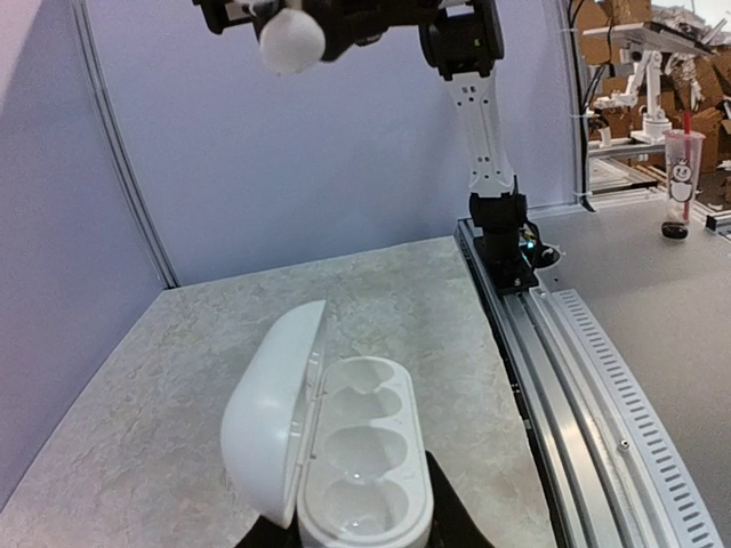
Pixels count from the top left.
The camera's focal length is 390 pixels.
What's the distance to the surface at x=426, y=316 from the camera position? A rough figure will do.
approximately 56 cm
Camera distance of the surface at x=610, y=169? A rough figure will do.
approximately 94 cm
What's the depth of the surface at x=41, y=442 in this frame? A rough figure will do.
approximately 45 cm
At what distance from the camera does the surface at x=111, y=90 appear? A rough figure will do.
approximately 73 cm
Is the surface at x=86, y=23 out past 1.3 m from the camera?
nope
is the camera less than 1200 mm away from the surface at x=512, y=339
yep
